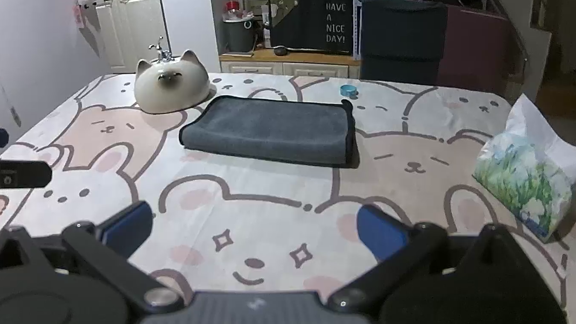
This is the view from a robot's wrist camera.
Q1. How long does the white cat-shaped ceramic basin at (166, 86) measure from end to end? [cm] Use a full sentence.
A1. The maximum extent of the white cat-shaped ceramic basin at (166, 86) is roughly 17.1 cm.

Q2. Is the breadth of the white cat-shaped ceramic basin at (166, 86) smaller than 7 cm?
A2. no

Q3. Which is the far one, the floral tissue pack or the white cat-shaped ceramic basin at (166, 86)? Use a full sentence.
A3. Between the floral tissue pack and the white cat-shaped ceramic basin at (166, 86), the one lying at greater depth is the white cat-shaped ceramic basin.

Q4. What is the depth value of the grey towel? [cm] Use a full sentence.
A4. The z-distance from the camera to the grey towel is 58.0 cm.

